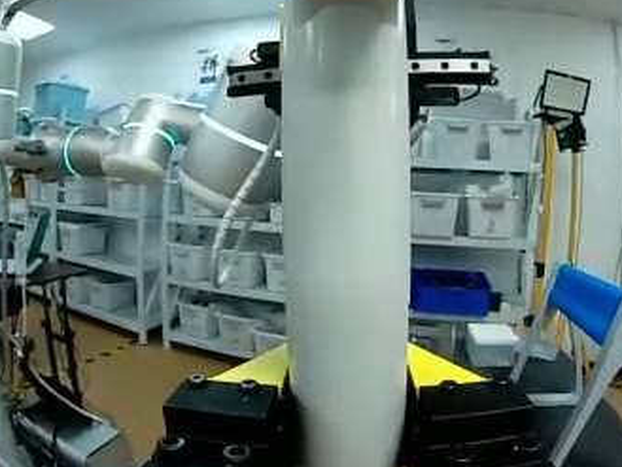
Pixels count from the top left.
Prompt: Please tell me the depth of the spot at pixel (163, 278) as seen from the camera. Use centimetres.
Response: about 264.9 cm

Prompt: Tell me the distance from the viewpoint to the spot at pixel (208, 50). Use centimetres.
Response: about 307.1 cm

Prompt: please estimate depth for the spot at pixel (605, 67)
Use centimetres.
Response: about 213.9 cm

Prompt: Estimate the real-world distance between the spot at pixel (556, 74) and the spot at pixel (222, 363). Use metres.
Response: about 2.605 m

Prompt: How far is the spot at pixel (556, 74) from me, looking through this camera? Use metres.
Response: about 1.559 m

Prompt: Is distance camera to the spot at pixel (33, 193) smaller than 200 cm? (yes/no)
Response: no

